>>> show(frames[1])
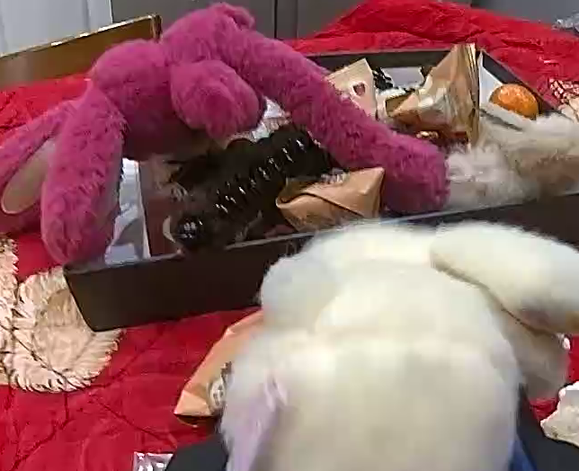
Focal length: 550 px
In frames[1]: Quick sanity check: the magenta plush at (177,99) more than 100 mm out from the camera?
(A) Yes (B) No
(A) Yes
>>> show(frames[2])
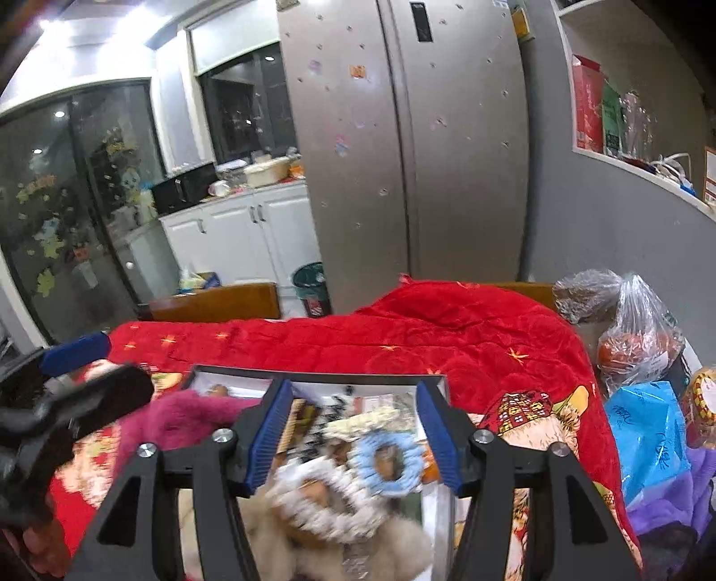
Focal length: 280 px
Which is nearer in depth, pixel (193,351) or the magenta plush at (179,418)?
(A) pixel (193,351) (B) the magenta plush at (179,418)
(B) the magenta plush at (179,418)
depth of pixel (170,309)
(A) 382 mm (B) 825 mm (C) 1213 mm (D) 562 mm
(D) 562 mm
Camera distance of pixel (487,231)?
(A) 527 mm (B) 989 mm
(B) 989 mm
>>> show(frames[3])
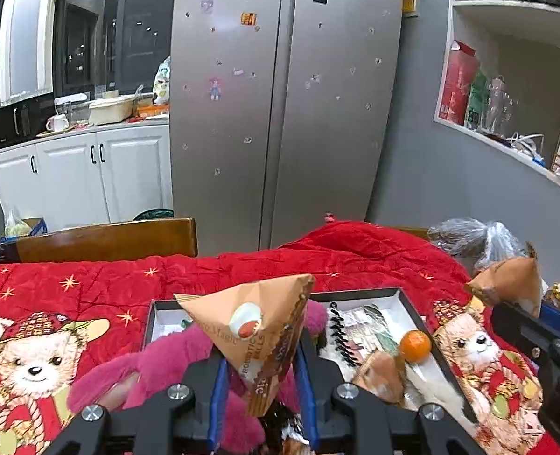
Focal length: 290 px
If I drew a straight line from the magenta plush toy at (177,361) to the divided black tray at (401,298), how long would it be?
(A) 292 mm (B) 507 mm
(A) 292 mm
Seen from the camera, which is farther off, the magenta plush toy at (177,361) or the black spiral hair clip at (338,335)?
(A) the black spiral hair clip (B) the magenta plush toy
(A) the black spiral hair clip
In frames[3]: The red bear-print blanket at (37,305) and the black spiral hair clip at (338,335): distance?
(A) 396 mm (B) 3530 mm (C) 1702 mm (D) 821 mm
(A) 396 mm
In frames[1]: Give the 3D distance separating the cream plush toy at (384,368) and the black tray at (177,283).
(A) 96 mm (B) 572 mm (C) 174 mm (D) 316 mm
(C) 174 mm
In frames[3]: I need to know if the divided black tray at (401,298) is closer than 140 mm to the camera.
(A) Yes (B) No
(B) No
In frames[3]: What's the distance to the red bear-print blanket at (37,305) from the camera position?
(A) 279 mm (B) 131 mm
(A) 279 mm
